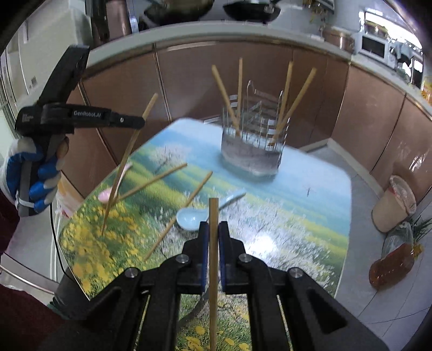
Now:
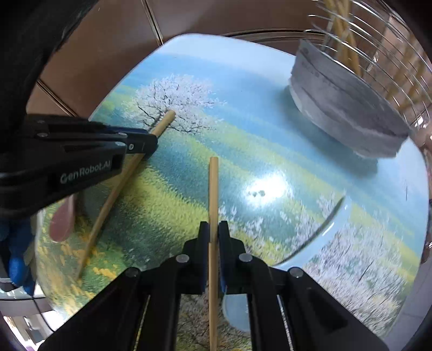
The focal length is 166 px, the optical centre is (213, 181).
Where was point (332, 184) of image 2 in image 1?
[236, 186]
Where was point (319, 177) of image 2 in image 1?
[229, 183]
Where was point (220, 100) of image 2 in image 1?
[192, 156]
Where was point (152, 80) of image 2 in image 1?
[164, 144]
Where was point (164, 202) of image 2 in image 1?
[163, 190]
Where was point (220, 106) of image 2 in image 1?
[192, 158]
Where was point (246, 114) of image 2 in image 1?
[201, 162]
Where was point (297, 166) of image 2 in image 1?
[219, 179]
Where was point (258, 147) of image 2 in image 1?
[203, 173]
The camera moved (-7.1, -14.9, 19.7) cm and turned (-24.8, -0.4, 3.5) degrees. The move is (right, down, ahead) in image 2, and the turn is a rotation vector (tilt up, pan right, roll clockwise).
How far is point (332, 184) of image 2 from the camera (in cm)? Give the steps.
In image 1: (236, 186)
Lens distortion: too large to triangulate
Depth ≈ 13.4 cm
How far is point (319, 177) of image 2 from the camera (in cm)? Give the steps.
In image 1: (229, 183)
Lens distortion: too large to triangulate
Depth ≈ 13.8 cm
